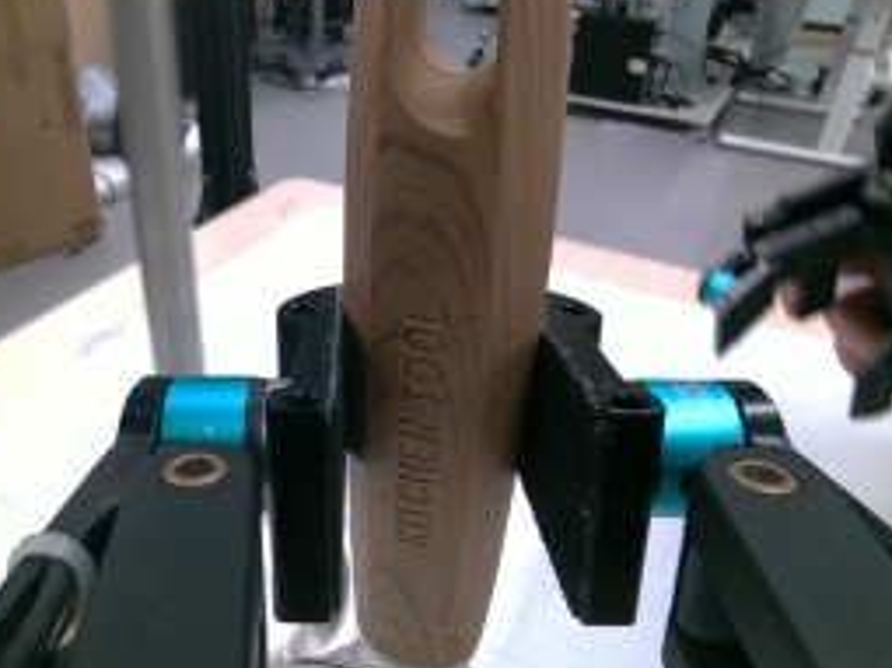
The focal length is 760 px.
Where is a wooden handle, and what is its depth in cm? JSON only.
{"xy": [452, 131], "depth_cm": 8.0}
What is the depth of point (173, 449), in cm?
7.4
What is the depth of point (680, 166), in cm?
274.3
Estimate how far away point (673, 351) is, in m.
0.52
